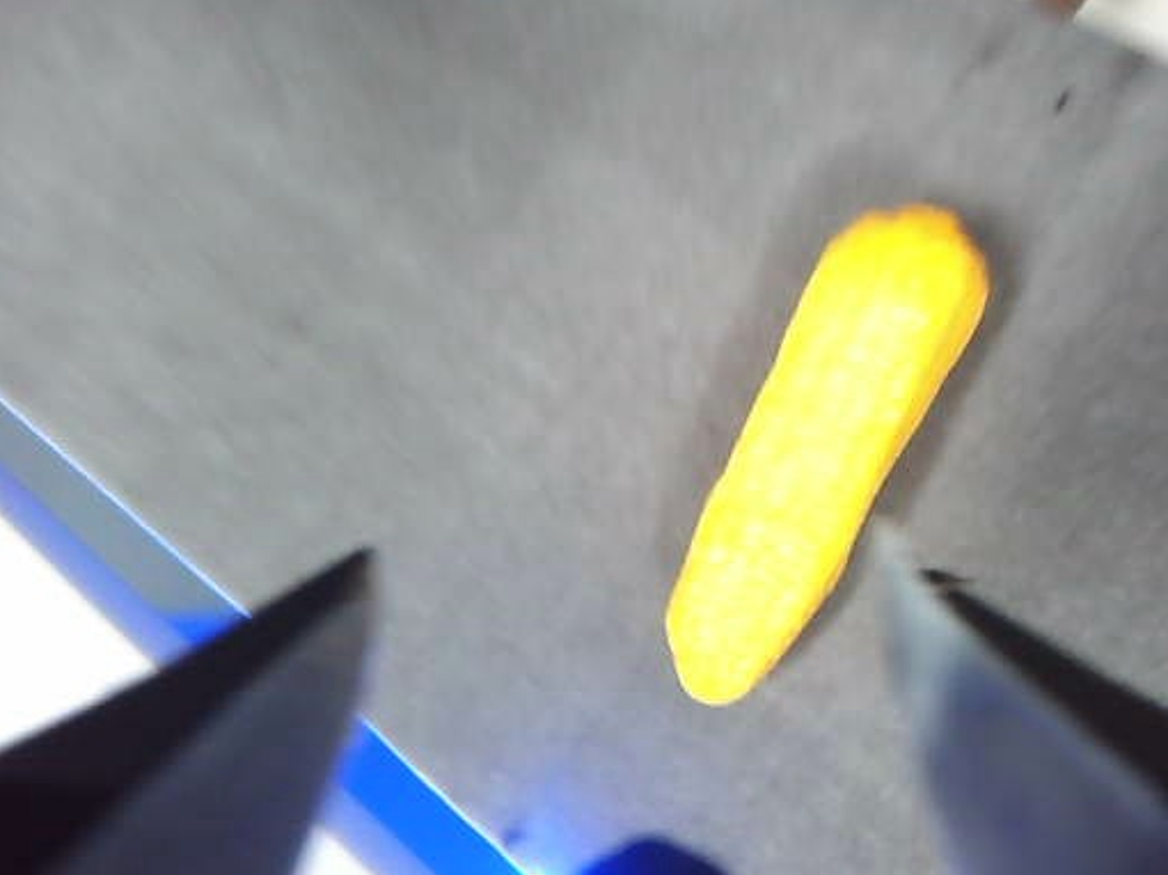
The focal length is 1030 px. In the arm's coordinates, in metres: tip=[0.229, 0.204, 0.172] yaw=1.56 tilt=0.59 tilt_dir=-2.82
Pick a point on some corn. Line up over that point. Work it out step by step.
Corn: pixel (889, 305)
Going straight down, the gripper lands at: (741, 575)
Offset right in the picture ≈ 0.037 m
Offset up in the picture ≈ 0.063 m
Picture right, in the arm's axes = (cos(yaw), sin(yaw)) = (cos(1.56), sin(1.56)) = (0.011, 1.000)
Picture up, in the arm's axes = (-sin(yaw), cos(yaw)) = (-1.000, 0.011)
Move = offset right · picture right + offset up · picture up = 0.037 · (0.011, 1.000) + 0.063 · (-1.000, 0.011) = (-0.063, 0.038) m
New position = tip + move = (0.229, 0.204) + (-0.063, 0.038) = (0.166, 0.242) m
Length of the move = √((-0.063)² + 0.038²) = 0.074 m
Lined up before moving (within 0.02 m)? 0.074 ≥ 0.02, so no
